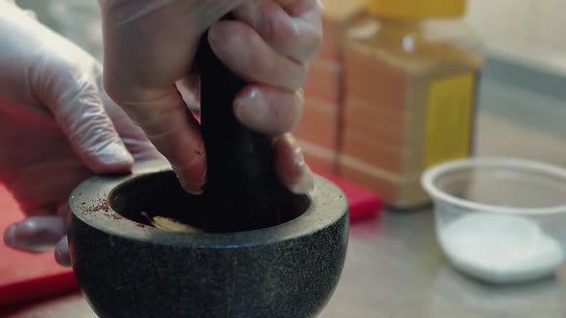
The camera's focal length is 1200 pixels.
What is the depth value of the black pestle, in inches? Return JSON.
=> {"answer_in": 22.6}
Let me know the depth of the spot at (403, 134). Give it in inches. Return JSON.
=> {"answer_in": 33.5}
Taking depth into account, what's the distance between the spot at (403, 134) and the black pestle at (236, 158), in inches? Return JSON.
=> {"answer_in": 11.7}
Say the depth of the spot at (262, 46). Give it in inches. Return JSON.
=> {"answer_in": 21.4}
